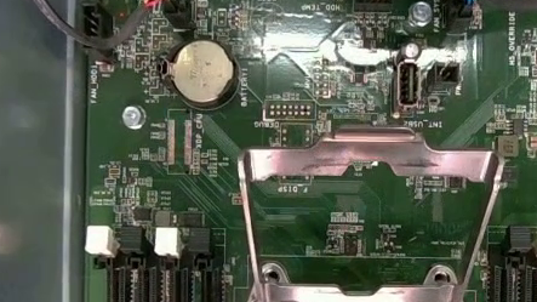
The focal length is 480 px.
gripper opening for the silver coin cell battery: 0.024 metres.
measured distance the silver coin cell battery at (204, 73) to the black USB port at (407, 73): 0.065 metres.
